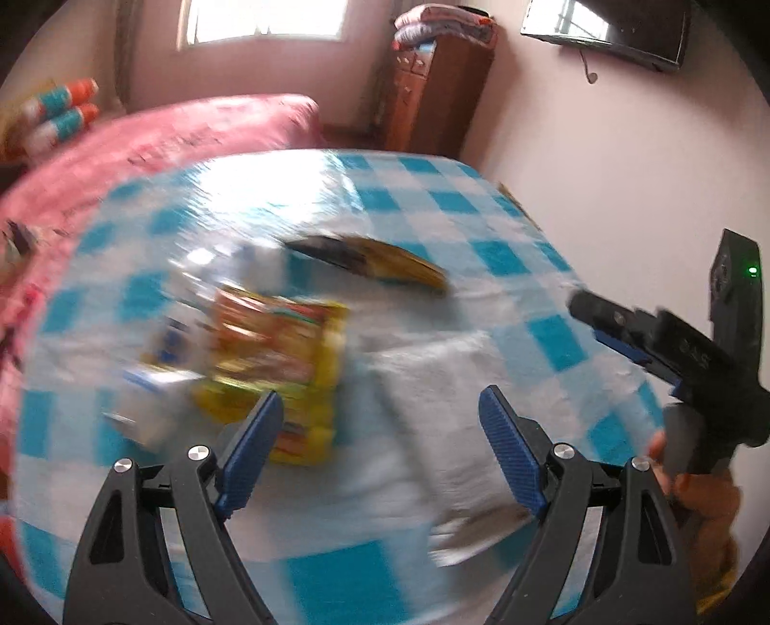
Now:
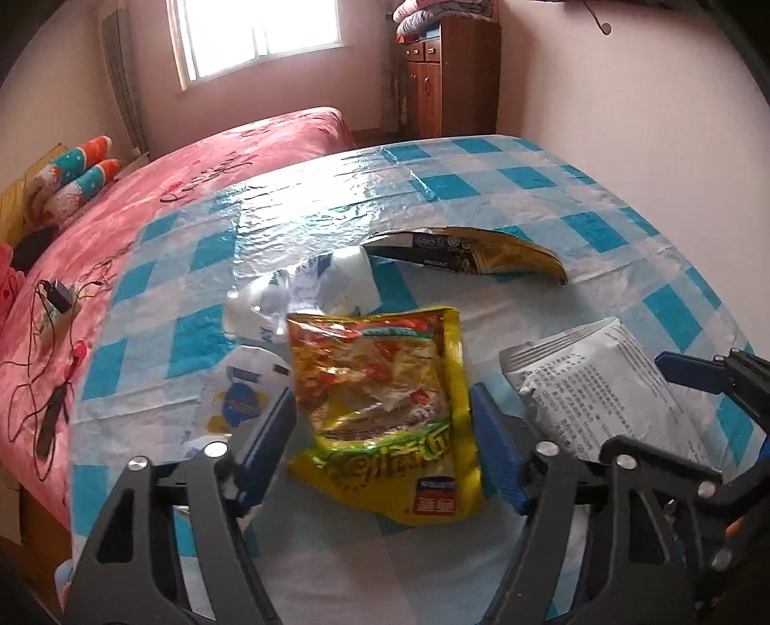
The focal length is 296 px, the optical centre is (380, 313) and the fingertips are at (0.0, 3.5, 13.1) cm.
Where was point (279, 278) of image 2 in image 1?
[212, 255]
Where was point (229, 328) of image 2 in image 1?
[169, 288]
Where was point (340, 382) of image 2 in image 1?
[241, 340]
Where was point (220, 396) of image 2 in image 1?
[158, 341]
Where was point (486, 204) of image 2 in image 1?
[403, 220]
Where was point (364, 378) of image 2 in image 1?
[259, 341]
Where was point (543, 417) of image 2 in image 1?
[388, 393]
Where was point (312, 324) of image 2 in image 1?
[233, 295]
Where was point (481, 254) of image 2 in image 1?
[374, 262]
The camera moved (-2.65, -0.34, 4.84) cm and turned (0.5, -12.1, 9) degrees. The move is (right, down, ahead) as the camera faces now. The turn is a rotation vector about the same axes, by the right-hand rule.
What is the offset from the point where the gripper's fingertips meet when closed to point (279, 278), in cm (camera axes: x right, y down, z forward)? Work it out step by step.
Same point in image 1: (212, 255)
Lens distortion: too large to triangulate
Depth ≈ 17.2 cm
Right of the camera ≈ -6.1 cm
Down from the camera ≈ -2.1 cm
From the fingertips = (right, down, depth) - fingertips = (-6.1, -2.1, 17.2) - (0.0, 3.5, 13.1) = (-6.1, -5.6, 4.1) cm
Between the fingers? no
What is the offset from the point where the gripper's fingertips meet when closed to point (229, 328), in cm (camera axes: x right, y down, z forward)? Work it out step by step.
Same point in image 1: (169, 288)
Lens distortion: too large to triangulate
Depth ≈ 15.1 cm
Right of the camera ≈ -8.5 cm
Down from the camera ≈ 0.8 cm
From the fingertips = (right, down, depth) - fingertips = (-8.5, 0.8, 15.1) - (0.0, 3.5, 13.1) = (-8.5, -2.7, 2.0) cm
Between the fingers? no
